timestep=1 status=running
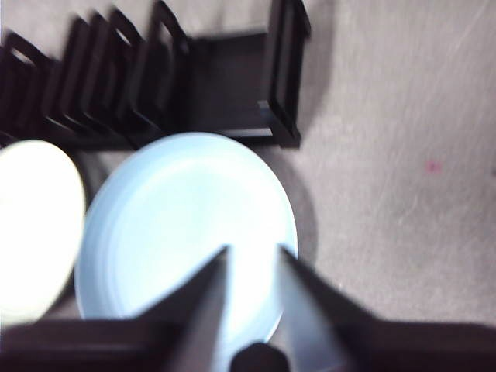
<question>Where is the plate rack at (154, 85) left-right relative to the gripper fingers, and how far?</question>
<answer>Left: 0.084 metres</answer>
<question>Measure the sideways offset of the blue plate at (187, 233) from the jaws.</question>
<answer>Left: 0.058 metres</answer>
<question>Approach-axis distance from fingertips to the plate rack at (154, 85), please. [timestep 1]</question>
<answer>0.194 metres</answer>
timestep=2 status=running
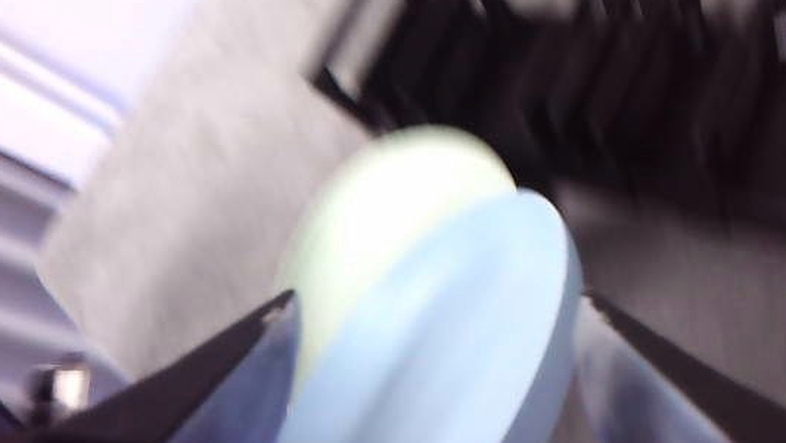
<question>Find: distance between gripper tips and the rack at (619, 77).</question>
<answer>0.225 metres</answer>
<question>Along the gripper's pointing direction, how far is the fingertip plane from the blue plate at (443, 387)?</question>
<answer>0.142 metres</answer>
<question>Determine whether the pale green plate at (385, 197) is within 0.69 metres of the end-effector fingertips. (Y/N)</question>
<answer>Y</answer>
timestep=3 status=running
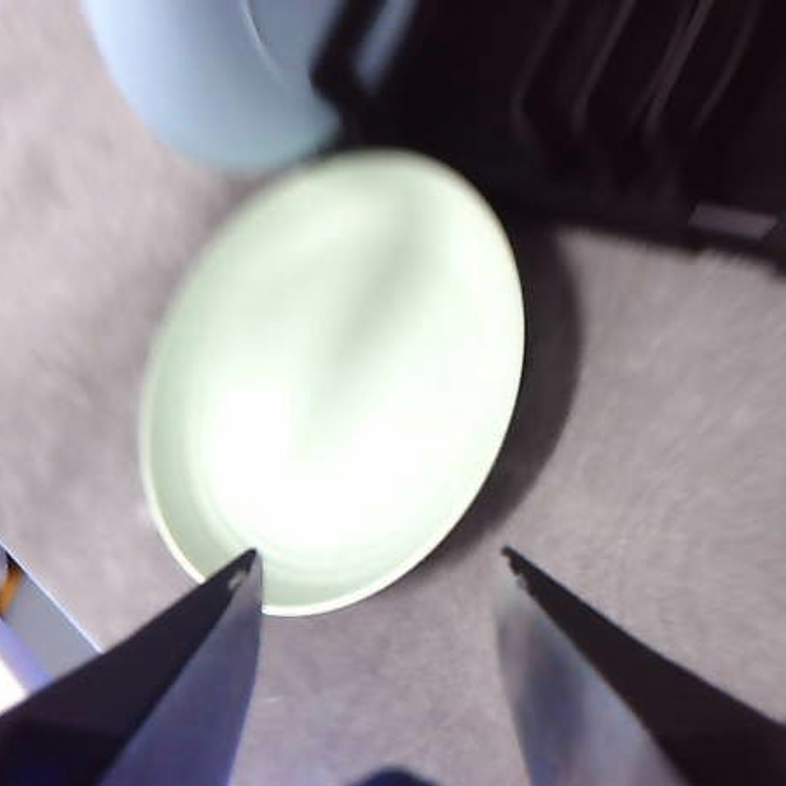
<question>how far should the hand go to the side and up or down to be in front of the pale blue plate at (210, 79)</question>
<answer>Left: 0.061 metres and up: 0.083 metres</answer>
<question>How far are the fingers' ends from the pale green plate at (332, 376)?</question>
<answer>0.227 metres</answer>
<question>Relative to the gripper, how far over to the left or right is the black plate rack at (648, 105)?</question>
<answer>Right: 0.077 metres</answer>
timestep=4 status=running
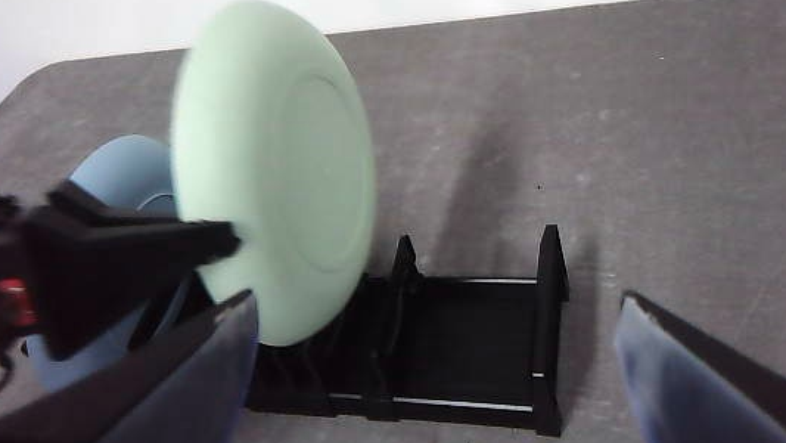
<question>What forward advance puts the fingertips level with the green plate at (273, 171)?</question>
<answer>0.216 metres</answer>
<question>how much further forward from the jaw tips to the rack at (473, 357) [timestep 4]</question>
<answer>0.297 metres</answer>
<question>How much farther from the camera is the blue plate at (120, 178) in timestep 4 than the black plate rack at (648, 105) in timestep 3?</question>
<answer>0.230 metres</answer>
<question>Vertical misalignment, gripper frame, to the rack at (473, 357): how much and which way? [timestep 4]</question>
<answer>Down: 0.231 metres</answer>
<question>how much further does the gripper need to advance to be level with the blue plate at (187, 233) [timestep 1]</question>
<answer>0.153 metres</answer>
